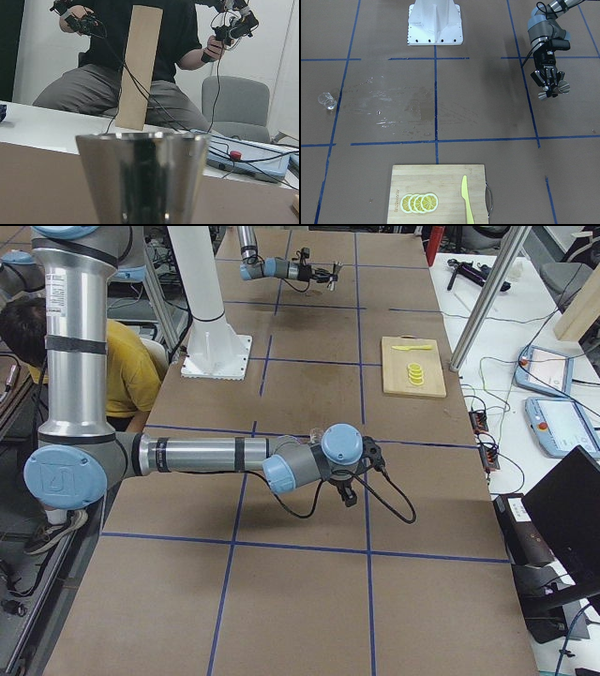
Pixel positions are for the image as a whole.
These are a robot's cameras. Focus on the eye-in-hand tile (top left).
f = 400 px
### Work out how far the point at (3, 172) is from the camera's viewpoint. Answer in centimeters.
Approximately 55.4 cm.

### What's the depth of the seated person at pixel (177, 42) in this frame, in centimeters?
Its depth is about 167.6 cm.

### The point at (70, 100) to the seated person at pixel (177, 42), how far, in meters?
Around 0.541 m.

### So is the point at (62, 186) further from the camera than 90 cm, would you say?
no

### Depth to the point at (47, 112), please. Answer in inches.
It's about 51.7 in away.

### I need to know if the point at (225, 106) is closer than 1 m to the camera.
no

